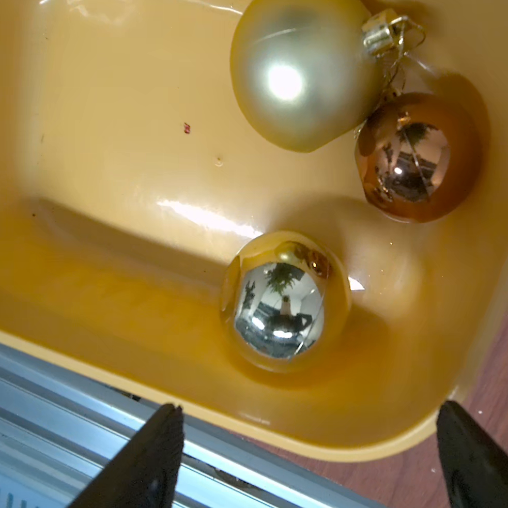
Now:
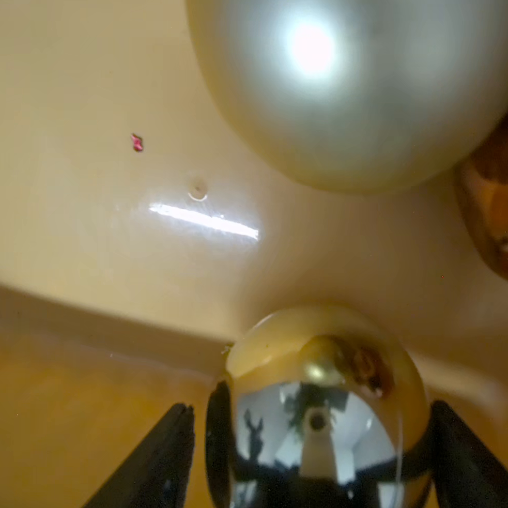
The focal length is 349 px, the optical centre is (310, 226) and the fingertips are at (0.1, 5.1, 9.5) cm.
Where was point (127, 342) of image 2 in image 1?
[160, 259]
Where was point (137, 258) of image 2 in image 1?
[175, 201]
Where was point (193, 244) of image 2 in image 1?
[212, 194]
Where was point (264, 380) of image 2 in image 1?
[257, 262]
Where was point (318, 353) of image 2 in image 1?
[286, 248]
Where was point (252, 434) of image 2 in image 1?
[248, 291]
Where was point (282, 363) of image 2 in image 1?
[267, 253]
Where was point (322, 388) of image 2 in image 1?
[288, 266]
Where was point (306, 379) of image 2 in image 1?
[279, 260]
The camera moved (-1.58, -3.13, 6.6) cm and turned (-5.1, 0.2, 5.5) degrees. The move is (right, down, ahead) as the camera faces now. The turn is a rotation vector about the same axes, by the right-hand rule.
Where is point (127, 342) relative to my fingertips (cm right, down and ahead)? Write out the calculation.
Same point in image 1: (160, 259)
Lens distortion: small
Corrected for the turn = (160, 259) rotated by (5.1, -0.2, -5.5) degrees = (162, 242)
Disparity in y = 242 - 342 = -100 px
Pixels from centre = 242 - 226 = 16 px
Depth = (focal length * move down - pixels from centre * move ahead) / disparity = (349 * (-3.13) - 16 * 6.6) / (-100) = (-1092.37 - 105.6) / (-100) = -1197.97 / (-100) = 12.0 cm
Right of the camera ≈ -6.3 cm
Down from the camera ≈ 3.8 cm
From the fingertips = (right, down, depth) - fingertips = (-6.3, 3.8, 12.0) - (0.1, 5.1, 9.5) = (-6.4, -1.3, 2.5) cm
Between the fingers? no
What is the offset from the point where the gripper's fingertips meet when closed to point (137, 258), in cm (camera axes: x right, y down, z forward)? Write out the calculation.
Same point in image 1: (175, 201)
Lens distortion: small
Corrected for the turn = (175, 201) rotated by (5.1, -0.2, -5.5) degrees = (169, 183)
Disparity in y = 183 - 258 = -75 px
Pixels from centre = 183 - 226 = -43 px
Depth = (focal length * move down - pixels from centre * move ahead) / disparity = (349 * (-3.13) - (-43) * 6.6) / (-75) = (-1092.37 - (-283.8)) / (-75) = -808.57 / (-75) = 10.8 cm
Right of the camera = (x - centre x) * depth / focal length = (137 - 310) * 10.8 / 349 = -5.4 cm
Down from the camera = (y - centre y) * depth / focal length = (258 - 226) * 10.8 / 349 = 1.0 cm
From the fingertips = (right, down, depth) - fingertips = (-5.4, 1.0, 10.8) - (0.1, 5.1, 9.5) = (-5.5, -4.1, 1.3) cm
Between the fingers? no
